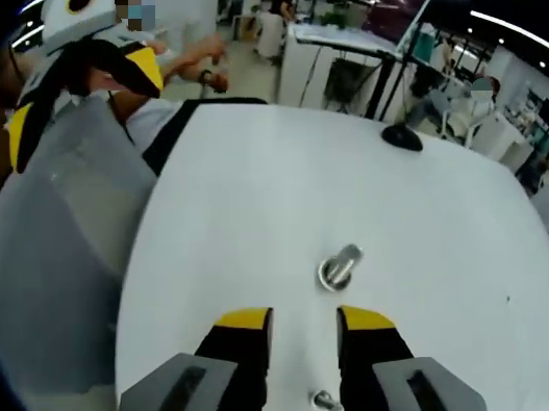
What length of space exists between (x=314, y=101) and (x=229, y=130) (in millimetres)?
1836

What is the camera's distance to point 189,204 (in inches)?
11.07

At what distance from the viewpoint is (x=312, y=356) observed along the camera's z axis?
0.577 feet

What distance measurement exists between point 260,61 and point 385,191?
3590 millimetres

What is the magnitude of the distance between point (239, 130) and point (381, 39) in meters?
0.485

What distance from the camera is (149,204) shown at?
0.907ft

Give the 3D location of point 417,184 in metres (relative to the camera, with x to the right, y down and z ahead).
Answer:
(0.262, -0.041, 0.347)

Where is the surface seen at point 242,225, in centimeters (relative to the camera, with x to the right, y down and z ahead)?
(-4.0, 2.4, 26.7)

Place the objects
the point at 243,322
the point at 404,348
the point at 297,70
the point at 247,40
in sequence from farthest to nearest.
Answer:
the point at 247,40 > the point at 297,70 > the point at 243,322 > the point at 404,348

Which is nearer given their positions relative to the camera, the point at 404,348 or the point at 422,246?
the point at 404,348

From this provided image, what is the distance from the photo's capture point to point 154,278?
0.214 metres

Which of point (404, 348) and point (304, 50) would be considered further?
point (304, 50)

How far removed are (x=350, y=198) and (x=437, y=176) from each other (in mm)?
247

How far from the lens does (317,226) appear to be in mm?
274

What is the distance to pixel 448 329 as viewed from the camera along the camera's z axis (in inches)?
7.22

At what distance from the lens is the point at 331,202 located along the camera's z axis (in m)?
0.301

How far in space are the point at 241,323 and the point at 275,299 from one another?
0.445 ft

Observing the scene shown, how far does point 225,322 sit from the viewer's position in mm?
86

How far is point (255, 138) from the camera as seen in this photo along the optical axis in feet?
1.247

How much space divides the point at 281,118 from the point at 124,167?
0.315 m

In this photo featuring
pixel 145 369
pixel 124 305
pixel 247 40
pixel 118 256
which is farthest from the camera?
pixel 247 40

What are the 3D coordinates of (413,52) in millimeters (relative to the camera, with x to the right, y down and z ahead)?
(929, -1096, 1039)

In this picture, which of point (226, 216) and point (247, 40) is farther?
point (247, 40)
